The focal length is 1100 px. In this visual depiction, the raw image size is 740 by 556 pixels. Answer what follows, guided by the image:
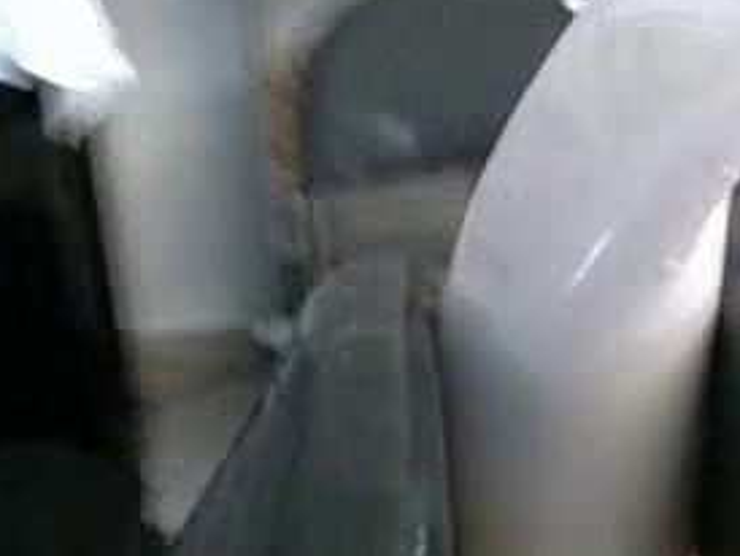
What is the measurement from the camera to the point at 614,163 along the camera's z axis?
6.5cm

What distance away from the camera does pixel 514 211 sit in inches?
2.71

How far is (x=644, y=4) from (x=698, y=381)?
0.026 meters

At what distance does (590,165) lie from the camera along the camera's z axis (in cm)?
6.5

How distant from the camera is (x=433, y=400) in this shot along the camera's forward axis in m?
0.068

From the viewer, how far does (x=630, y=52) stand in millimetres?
65

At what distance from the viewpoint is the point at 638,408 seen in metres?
0.072

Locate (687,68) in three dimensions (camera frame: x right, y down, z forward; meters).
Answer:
(0.018, -0.012, 0.063)

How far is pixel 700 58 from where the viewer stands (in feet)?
0.206

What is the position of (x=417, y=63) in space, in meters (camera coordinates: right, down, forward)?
(0.042, -0.183, 0.947)

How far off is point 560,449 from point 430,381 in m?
0.011

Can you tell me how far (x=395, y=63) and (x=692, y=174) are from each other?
900 mm

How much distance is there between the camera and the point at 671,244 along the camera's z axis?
6.5cm

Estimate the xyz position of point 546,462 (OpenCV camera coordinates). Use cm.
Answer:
(1.2, 1.3, 7.5)

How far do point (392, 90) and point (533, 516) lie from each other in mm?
886

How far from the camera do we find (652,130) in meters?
0.064
